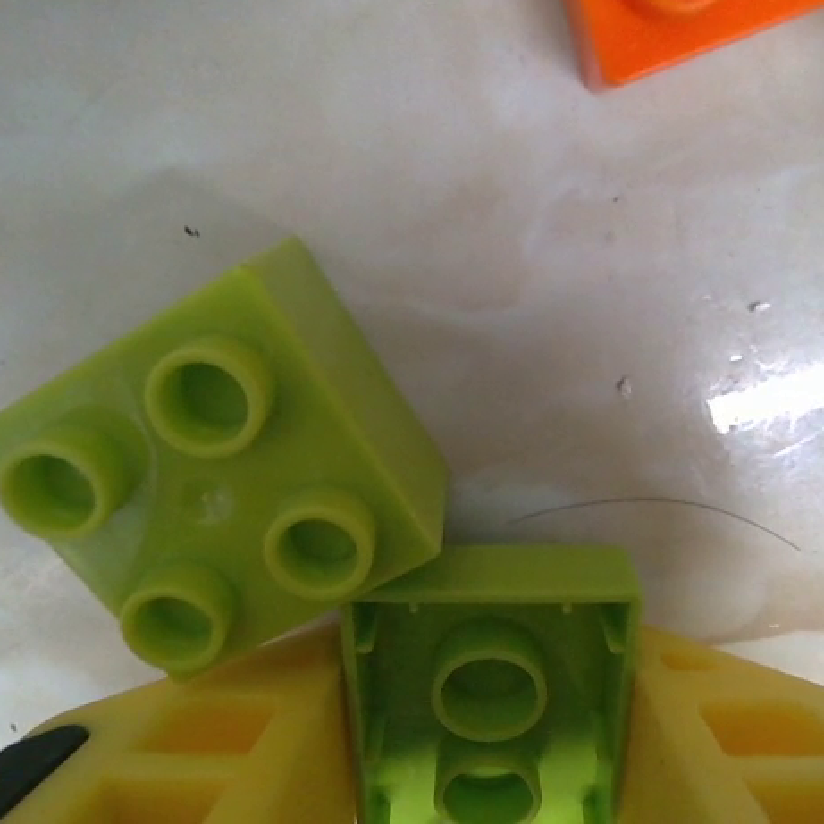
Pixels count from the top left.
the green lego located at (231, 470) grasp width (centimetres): 3.5
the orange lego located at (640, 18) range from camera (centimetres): 5.8
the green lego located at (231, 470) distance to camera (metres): 0.061
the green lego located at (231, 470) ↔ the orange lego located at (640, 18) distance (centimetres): 5.2
